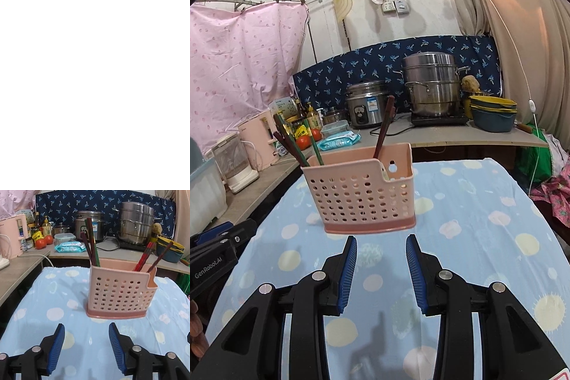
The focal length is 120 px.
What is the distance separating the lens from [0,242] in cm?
48.2

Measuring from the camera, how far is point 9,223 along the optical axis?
1.533 ft

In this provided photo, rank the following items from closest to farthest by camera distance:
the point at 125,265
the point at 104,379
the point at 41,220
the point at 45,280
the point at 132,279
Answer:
1. the point at 104,379
2. the point at 132,279
3. the point at 125,265
4. the point at 45,280
5. the point at 41,220

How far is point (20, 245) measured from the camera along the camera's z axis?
1.934 ft

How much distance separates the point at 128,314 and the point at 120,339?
0.26m

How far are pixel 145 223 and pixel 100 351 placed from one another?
855 mm

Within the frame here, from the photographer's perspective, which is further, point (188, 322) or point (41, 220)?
point (41, 220)

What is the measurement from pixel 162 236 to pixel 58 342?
116.2cm

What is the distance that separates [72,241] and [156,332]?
0.77 metres

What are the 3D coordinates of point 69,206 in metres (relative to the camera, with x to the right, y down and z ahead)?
(-0.239, -0.790, 1.004)

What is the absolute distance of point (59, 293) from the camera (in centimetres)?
39.6

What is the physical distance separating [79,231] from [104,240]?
0.834ft

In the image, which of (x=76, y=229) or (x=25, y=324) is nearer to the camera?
(x=25, y=324)

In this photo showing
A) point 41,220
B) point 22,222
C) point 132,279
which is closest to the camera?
point 132,279

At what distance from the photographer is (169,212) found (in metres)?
0.89

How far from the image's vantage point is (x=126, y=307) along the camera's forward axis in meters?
0.32

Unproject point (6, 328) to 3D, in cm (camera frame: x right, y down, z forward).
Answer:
(-24.6, 11.9, 25.5)

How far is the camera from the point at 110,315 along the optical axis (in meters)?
0.33

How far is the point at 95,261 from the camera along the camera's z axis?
25.1 centimetres

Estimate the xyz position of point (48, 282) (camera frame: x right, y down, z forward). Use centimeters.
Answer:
(-17.9, -1.1, 44.2)

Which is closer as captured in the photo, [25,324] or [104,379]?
[104,379]

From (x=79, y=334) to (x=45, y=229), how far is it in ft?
3.27

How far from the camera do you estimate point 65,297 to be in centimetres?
38.3
